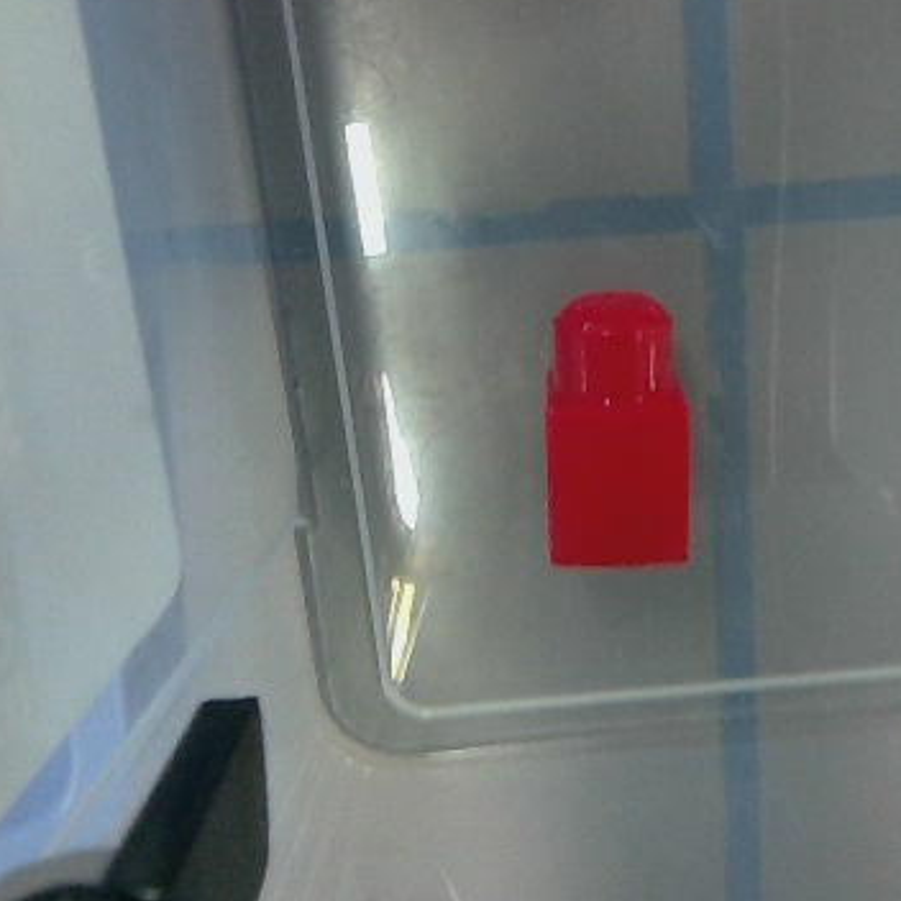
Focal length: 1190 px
Across, is the red block at x=618, y=415 bigger than 1 cm? Reply YES or NO. YES
How long is the red block at x=618, y=415 physically? Report lengths in centimetres. Number only. 5.9
what depth is the red block at x=618, y=415 at
Report lengths in centimetres. Number only. 25.2
